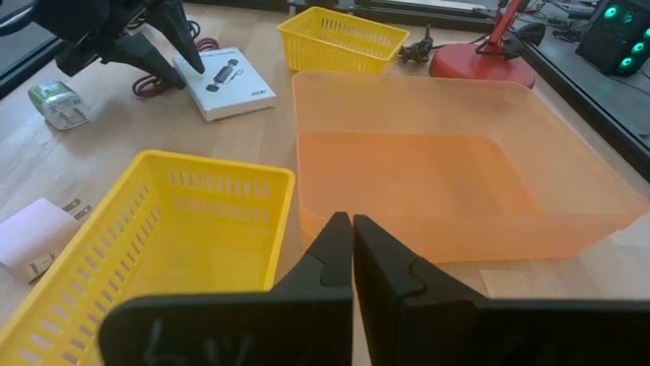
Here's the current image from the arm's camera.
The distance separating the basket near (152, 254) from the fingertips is 189mm.
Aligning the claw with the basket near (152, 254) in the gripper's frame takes 135mm left and 76mm down.
